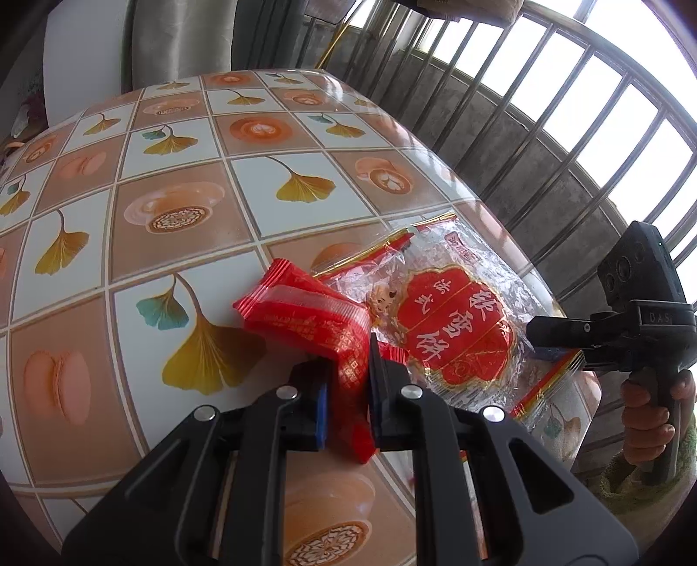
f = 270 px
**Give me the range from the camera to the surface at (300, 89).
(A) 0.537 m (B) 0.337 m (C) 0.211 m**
B

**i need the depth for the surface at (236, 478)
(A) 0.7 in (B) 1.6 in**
B

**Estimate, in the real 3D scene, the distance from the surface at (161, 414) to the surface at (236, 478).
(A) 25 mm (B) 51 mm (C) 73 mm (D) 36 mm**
C

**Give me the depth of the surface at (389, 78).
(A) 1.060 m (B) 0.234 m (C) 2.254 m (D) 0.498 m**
A

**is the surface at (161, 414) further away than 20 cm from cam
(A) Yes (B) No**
B

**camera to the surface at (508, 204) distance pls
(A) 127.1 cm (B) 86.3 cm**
B

